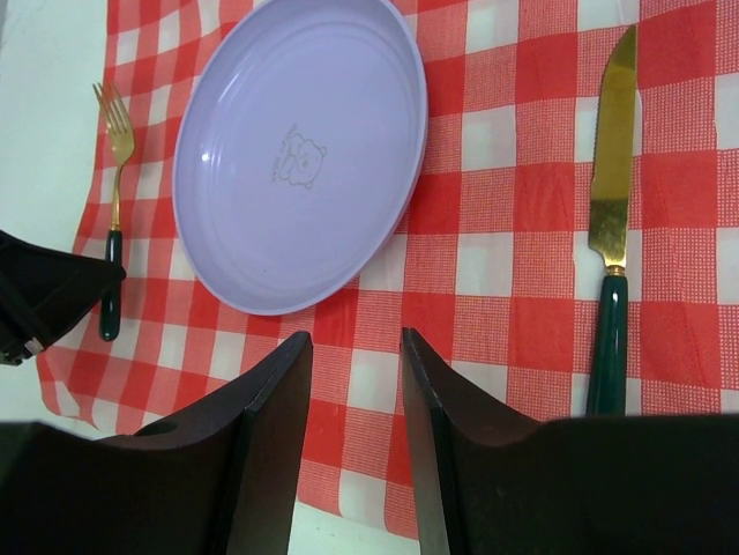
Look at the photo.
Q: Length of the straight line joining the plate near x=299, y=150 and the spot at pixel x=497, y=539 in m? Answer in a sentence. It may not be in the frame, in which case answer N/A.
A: I get 0.274 m.
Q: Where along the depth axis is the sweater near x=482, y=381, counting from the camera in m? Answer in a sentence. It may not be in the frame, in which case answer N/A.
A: N/A
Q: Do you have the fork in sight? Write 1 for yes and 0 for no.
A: 1
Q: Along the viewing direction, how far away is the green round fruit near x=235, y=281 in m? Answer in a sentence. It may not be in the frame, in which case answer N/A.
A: N/A
